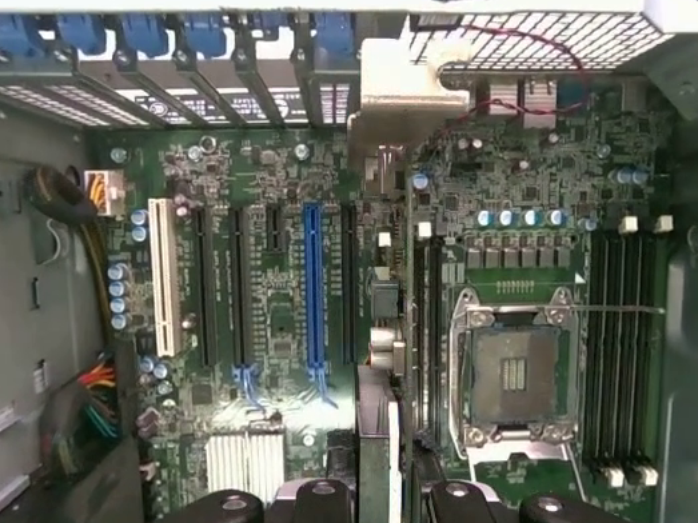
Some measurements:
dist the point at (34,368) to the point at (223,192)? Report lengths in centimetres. 12.8 cm.
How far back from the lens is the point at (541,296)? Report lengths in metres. 0.302 m.
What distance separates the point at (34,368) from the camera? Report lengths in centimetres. 23.5 cm.
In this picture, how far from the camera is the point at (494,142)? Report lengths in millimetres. 296 mm.
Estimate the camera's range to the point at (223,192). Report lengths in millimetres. 294 mm.
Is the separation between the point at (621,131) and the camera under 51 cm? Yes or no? Yes.
